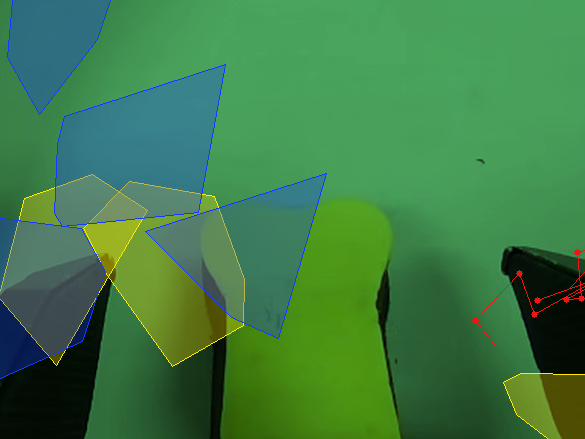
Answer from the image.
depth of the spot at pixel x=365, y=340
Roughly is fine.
101 millimetres

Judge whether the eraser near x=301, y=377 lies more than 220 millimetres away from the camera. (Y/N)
N

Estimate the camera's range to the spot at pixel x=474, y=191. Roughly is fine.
134 millimetres

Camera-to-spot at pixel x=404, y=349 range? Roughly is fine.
119 millimetres

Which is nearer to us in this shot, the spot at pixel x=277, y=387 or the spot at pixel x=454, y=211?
The spot at pixel x=277, y=387

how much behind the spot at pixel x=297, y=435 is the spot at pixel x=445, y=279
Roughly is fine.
33 millimetres

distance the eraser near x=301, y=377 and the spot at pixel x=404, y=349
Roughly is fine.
30 millimetres

